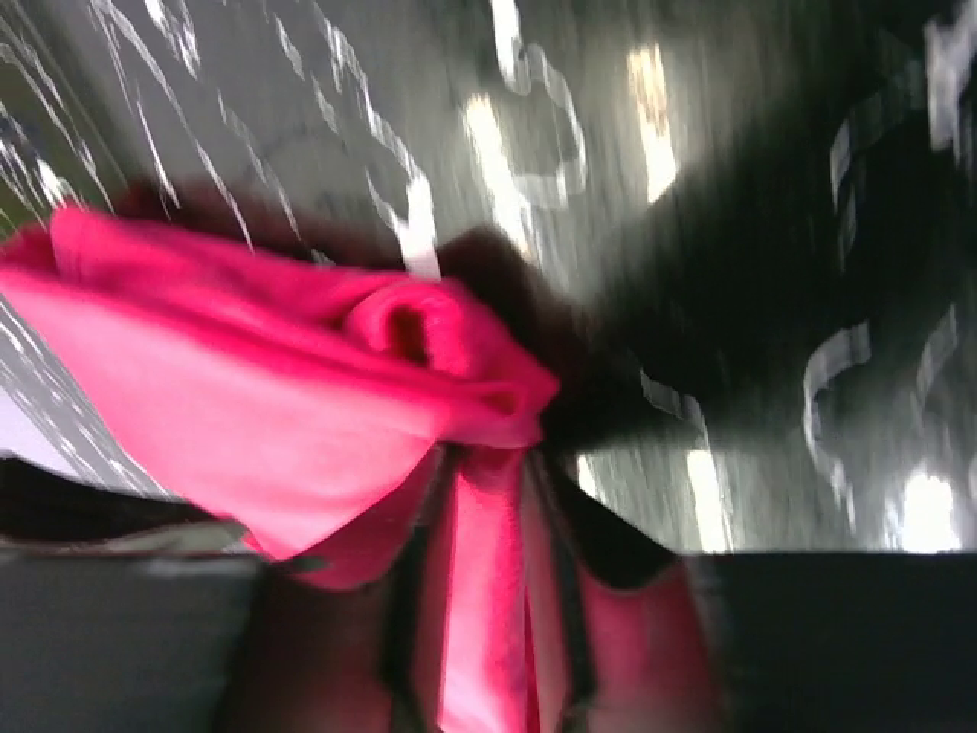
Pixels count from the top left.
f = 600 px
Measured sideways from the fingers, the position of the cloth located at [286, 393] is 4.9 centimeters to the left.
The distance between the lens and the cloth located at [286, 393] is 14.6 centimeters.
